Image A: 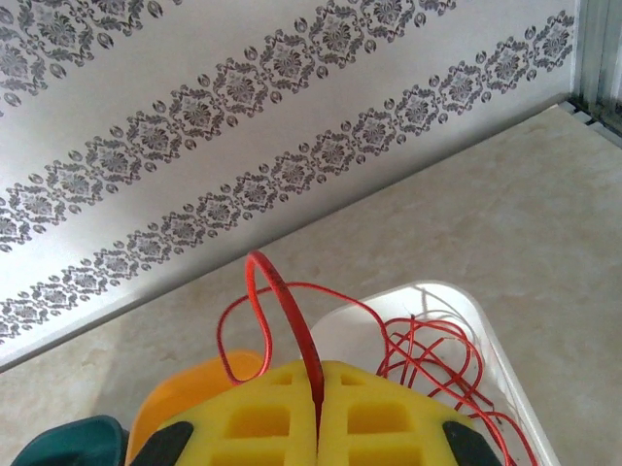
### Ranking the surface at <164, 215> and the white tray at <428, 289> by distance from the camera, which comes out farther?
surface at <164, 215>

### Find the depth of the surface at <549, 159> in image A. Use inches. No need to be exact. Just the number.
17

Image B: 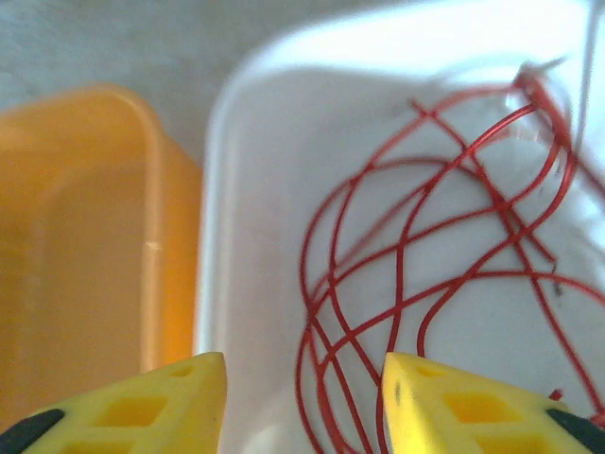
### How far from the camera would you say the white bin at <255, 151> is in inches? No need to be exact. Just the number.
7

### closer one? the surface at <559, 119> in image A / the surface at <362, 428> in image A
surface at <362, 428> in image A

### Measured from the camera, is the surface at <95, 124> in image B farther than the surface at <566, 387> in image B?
Yes.

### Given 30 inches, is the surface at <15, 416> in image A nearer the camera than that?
Yes.

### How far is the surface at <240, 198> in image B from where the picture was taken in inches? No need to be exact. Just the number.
7

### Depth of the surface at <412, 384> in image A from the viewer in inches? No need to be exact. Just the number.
14

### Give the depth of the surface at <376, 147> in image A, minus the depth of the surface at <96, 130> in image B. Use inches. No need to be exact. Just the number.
12

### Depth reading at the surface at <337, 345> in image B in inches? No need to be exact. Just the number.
7

